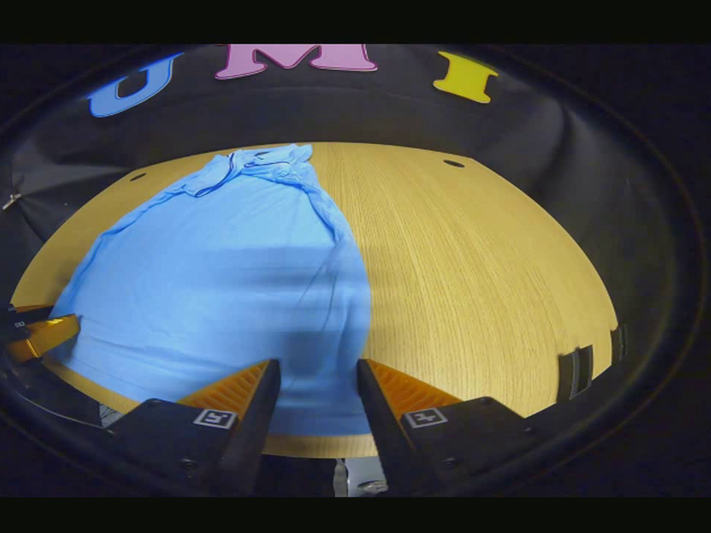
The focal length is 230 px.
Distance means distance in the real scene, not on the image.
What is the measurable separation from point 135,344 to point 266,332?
147 mm

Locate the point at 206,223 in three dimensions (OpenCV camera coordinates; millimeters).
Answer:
(-191, -70, 241)

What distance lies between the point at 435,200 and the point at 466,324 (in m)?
0.231

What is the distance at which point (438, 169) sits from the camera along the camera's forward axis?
444 millimetres

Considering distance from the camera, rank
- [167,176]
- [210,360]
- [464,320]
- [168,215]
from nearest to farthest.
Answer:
[210,360]
[464,320]
[168,215]
[167,176]

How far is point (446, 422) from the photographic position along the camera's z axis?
2.30 inches

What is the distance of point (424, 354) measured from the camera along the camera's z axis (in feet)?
0.511

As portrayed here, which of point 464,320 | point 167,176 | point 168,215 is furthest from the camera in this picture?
point 167,176

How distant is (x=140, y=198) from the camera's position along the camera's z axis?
288mm

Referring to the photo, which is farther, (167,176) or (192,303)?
(167,176)

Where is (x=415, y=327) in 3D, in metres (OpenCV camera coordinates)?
(0.051, 0.054, 0.171)

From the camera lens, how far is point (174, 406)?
0.162 feet

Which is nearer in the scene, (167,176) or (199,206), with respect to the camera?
(199,206)

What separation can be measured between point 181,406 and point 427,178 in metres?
0.475

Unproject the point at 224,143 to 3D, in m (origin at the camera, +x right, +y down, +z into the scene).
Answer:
(-0.375, -0.456, 0.492)

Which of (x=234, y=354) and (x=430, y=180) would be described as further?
(x=430, y=180)

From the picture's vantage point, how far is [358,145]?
1.638ft

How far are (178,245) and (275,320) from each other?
0.179 metres

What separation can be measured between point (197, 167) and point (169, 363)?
51.3 centimetres

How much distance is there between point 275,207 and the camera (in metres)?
0.269

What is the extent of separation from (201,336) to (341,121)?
2.129ft

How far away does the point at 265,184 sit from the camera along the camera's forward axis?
1.029 feet

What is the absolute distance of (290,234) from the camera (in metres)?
0.237
